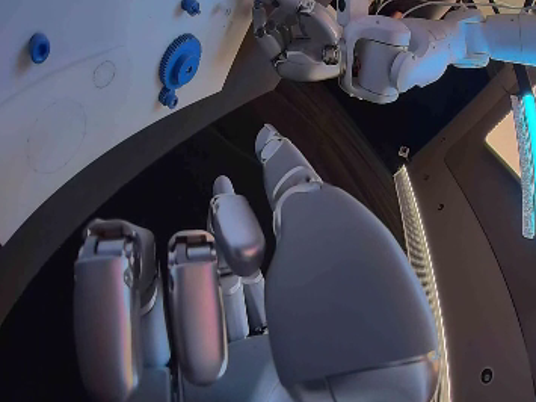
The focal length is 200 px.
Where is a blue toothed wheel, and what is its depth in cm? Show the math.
Position in the image: (180, 64)
Edges: (160, 101), (193, 36)
Span in pixels = sqrt((193 - 160)^2 + (101 - 36)^2) = 73 px
Actual span: about 7.7 cm
Distance from the camera = focal length * actual span / span in pixels = 200 * 7.7 / 73 = 21.1 cm
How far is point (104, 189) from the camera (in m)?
0.229
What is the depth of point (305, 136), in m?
1.483
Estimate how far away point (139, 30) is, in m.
0.129
